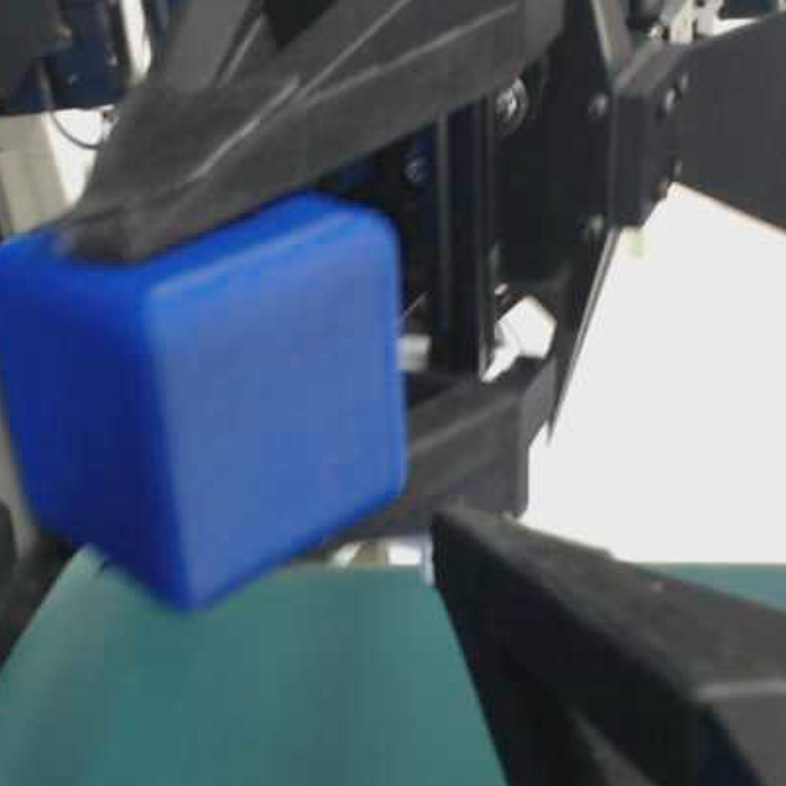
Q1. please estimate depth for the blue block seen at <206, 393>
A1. 0.126 m

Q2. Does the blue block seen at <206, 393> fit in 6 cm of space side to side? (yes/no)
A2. yes

